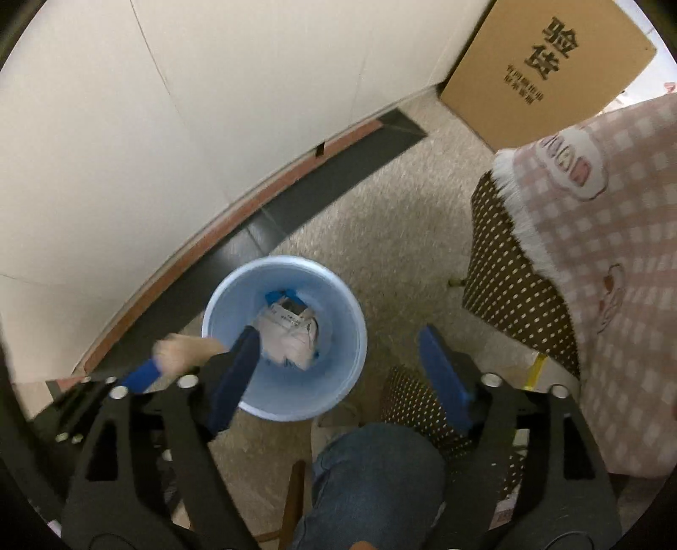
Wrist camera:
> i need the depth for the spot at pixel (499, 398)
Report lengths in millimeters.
Relative to the camera, the spot at pixel (499, 398) sits at a depth of 61 mm.
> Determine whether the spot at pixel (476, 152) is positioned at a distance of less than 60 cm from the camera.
no
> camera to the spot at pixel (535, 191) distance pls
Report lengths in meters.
From the viewpoint of this photo, the spot at pixel (535, 191) is 0.184 m away.
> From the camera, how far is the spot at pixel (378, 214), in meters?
Seen from the camera, the spot at pixel (378, 214) lies at a depth of 0.725 m.
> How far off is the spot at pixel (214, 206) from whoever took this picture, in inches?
Relative to the camera, the spot at pixel (214, 206) sits at a depth of 21.6 in.
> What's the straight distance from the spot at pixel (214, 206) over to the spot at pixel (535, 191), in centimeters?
distance from the spot at pixel (214, 206) to the spot at pixel (535, 191) is roughly 59.9 cm
